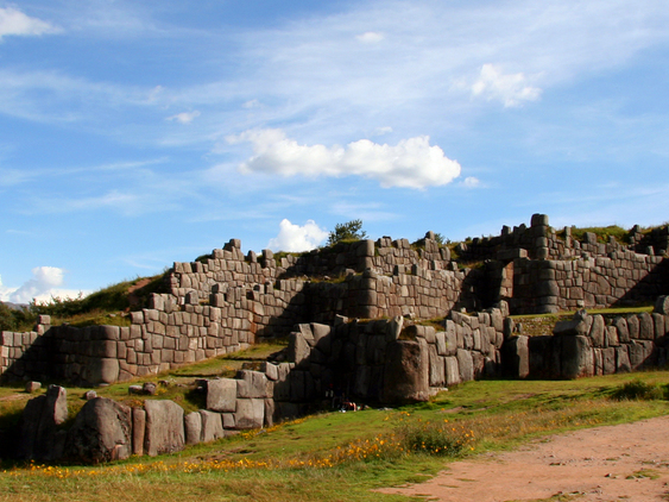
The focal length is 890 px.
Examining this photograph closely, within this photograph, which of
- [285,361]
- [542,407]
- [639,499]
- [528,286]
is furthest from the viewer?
[528,286]

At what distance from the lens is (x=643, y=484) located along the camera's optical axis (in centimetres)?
1189

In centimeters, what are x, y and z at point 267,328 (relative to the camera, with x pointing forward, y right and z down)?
(3103, -230, 272)

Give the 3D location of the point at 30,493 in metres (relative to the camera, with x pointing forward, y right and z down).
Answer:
(11.95, -4.06, 3.24)

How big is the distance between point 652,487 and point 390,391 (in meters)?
11.2

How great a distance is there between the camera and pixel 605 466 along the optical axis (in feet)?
44.0

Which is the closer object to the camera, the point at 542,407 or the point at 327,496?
the point at 327,496

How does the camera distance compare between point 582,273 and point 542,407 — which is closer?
point 542,407

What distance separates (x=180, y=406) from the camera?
2055 cm

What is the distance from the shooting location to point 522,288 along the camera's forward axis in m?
32.0

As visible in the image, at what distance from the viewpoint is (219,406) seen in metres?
21.5

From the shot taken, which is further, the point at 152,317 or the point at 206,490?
the point at 152,317

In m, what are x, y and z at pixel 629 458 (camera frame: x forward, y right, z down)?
(13.98, 4.67, 3.29)

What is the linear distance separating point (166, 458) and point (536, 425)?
25.4ft

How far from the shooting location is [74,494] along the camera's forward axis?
1178 centimetres

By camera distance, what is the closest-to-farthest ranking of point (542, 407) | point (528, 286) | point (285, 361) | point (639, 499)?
point (639, 499), point (542, 407), point (285, 361), point (528, 286)

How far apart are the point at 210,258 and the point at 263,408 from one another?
12.0 m

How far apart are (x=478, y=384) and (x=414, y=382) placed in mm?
2560

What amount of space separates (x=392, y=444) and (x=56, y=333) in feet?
46.7

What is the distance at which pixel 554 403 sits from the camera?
66.3ft

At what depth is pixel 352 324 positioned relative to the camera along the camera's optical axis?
83.6 ft

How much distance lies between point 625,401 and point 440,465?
7763mm

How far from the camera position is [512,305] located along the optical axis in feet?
105
